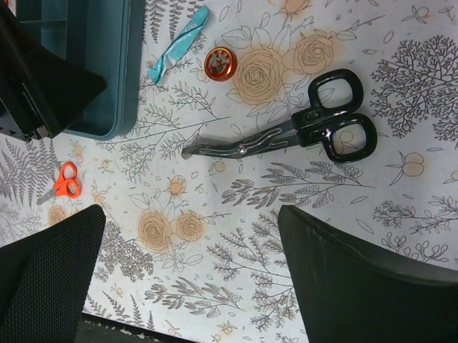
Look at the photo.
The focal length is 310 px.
Question: Depth of the small red balm tin from the viewer in centimeters? No need to be exact.
Answer: 24

Question: Is the small red balm tin's width bigger than 1.1 cm? (yes/no)
Answer: Yes.

Question: What is the direct line distance between the black scissors at x=318, y=120 and the small red balm tin at x=220, y=60 in centimeters? No need to be exact.
Answer: 9

Question: Guess how far the black scissors is from the lens. Measure in centimeters. No need to be exact.
Answer: 21

